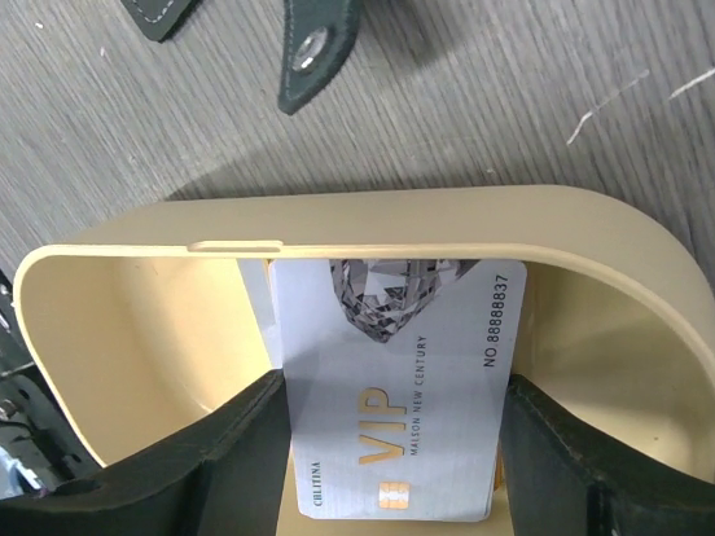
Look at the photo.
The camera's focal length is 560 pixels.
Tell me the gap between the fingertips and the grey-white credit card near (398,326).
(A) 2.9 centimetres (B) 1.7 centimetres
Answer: A
